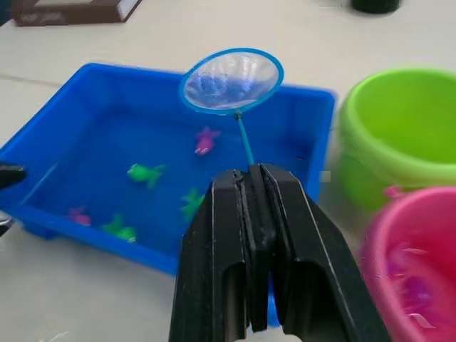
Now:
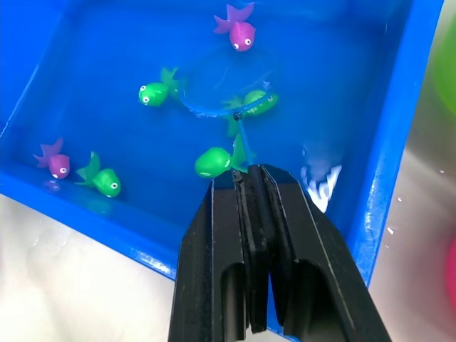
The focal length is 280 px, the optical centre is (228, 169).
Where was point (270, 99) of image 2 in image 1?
hidden
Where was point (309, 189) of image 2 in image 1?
hidden
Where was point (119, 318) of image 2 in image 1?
out of view
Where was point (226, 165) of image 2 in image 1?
hidden
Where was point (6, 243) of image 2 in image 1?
[6, 290]
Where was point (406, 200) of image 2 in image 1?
hidden
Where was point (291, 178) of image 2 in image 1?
on the gripper
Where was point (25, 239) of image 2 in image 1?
[28, 286]
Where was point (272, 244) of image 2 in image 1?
on the gripper
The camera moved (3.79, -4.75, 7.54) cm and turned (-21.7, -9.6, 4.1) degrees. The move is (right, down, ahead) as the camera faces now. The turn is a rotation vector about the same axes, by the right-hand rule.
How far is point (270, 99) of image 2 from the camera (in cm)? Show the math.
Same point in image 1: hidden, so can't triangulate
Estimated depth: about 17.4 cm
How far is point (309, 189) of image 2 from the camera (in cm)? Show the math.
Same point in image 1: hidden, so can't triangulate
Estimated depth: about 15.9 cm
